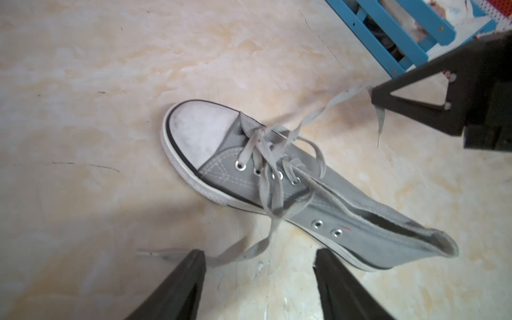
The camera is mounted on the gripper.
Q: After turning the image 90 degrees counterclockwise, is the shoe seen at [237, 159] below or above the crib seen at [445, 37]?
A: below
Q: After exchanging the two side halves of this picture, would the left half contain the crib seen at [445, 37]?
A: yes
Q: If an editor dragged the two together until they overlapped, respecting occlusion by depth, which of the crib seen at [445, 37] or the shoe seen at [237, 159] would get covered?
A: the crib
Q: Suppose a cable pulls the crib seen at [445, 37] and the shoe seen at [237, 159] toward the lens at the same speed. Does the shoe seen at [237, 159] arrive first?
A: yes
